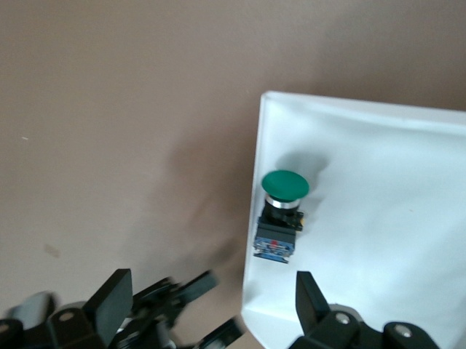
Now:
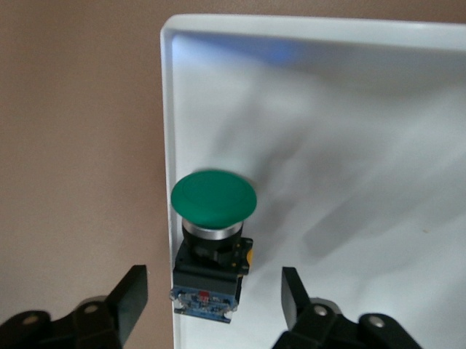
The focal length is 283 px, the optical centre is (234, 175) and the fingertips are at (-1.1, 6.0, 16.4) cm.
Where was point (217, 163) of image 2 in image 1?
[287, 167]
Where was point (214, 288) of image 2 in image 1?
[281, 238]
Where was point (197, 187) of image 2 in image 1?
[276, 178]
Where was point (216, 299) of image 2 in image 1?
[281, 246]
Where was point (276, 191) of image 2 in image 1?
[320, 185]
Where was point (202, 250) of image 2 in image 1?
[276, 214]
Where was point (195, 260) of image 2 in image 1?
[270, 221]
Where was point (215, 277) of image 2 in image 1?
[283, 232]
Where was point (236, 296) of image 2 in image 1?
[293, 245]
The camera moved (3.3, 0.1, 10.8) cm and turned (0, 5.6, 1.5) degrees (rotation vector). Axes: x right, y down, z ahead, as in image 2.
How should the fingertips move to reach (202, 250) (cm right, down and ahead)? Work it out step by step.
Same point in image 1: (276, 214)
Lens distortion: small
Corrected for the turn = (276, 214) rotated by (0, -5.6, -1.5) degrees = (249, 213)
Parallax in x = 249 - 202 = 47 px
Pixels from centre = 249 - 234 = 15 px
Depth = (focal length * move right - pixels from centre * move ahead) / parallax = (283 * 3.3 - 15 * 10.8) / 47 = (933.9 - 162) / 47 = 771.9 / 47 = 16.4 cm
Right of the camera = (x - centre x) * depth / focal length = (202 - 234) * 16.4 / 283 = -1.9 cm
Down from the camera = (y - centre y) * depth / focal length = (250 - 175) * 16.4 / 283 = 4.3 cm
From the fingertips = (right, down, depth) - fingertips = (-1.9, 4.3, 16.4) - (-1.1, 6.0, 16.4) = (-0.8, -1.7, 0.0) cm
Is that point where the fingertips would close? maybe
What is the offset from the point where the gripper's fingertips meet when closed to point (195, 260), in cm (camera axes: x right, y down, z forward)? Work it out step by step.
Same point in image 1: (270, 221)
Lens distortion: small
Corrected for the turn = (270, 221) rotated by (0, -5.6, -1.5) degrees = (243, 220)
Parallax in x = 243 - 195 = 48 px
Pixels from centre = 243 - 234 = 9 px
Depth = (focal length * move right - pixels from centre * move ahead) / parallax = (283 * 3.3 - 9 * 10.8) / 48 = (933.9 - 97.2) / 48 = 836.7 / 48 = 17.4 cm
Right of the camera = (x - centre x) * depth / focal length = (195 - 234) * 17.4 / 283 = -2.4 cm
Down from the camera = (y - centre y) * depth / focal length = (260 - 175) * 17.4 / 283 = 5.2 cm
From the fingertips = (right, down, depth) - fingertips = (-2.4, 5.2, 17.4) - (-1.1, 6.0, 16.4) = (-1.3, -0.8, 1.0) cm
Is that point where the fingertips would close? maybe
